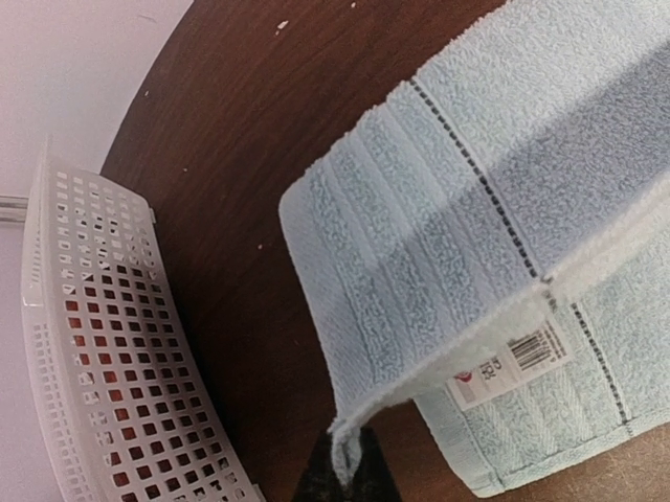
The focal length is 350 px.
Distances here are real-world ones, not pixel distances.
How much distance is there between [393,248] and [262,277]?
0.080 meters

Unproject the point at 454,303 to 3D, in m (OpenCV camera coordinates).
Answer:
(0.042, 0.016, 0.129)

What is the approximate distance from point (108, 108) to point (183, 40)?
0.473 feet

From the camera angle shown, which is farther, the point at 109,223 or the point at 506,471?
the point at 109,223

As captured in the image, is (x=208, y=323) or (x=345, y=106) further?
(x=208, y=323)

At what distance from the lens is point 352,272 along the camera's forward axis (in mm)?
156

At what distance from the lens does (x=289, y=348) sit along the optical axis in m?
0.177

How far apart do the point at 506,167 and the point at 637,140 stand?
5.0cm

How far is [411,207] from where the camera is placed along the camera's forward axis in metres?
0.139

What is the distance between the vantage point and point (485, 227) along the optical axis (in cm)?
12.1

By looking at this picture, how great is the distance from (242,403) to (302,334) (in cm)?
7.2

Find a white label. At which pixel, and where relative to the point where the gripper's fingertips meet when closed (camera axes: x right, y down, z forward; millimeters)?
[513,361], offset (60, -17, 21)

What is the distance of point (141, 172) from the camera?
0.298 meters

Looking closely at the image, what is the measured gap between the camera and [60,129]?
313 millimetres

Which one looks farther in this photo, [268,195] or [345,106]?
[268,195]

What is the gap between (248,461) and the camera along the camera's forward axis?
0.200 meters

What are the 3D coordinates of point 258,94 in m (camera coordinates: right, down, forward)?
(-0.053, -0.104, 0.197)

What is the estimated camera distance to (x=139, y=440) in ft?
0.467
